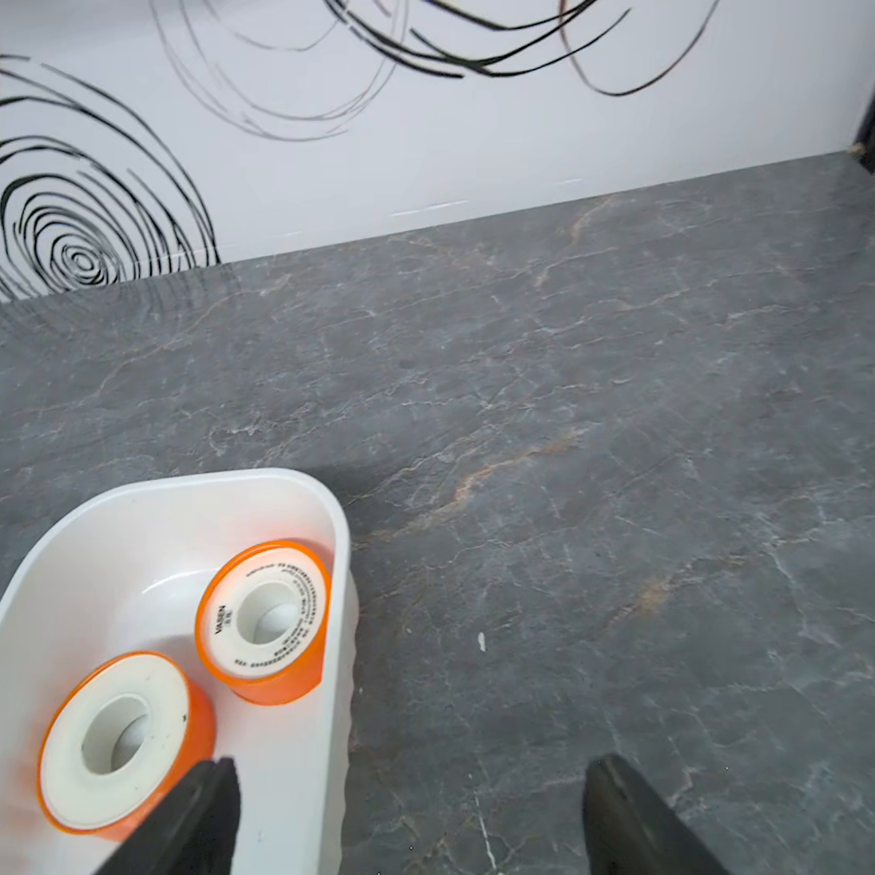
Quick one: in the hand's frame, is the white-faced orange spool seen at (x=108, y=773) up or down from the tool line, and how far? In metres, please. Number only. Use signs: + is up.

-0.12

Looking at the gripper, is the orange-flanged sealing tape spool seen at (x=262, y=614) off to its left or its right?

left

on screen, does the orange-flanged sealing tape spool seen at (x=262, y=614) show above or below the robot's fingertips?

Above.

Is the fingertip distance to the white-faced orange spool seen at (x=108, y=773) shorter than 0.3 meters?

Yep.

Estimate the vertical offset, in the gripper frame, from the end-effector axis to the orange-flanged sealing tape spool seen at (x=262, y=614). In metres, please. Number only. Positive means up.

-0.09

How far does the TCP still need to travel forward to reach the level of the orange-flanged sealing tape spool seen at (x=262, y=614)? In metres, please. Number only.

0.15

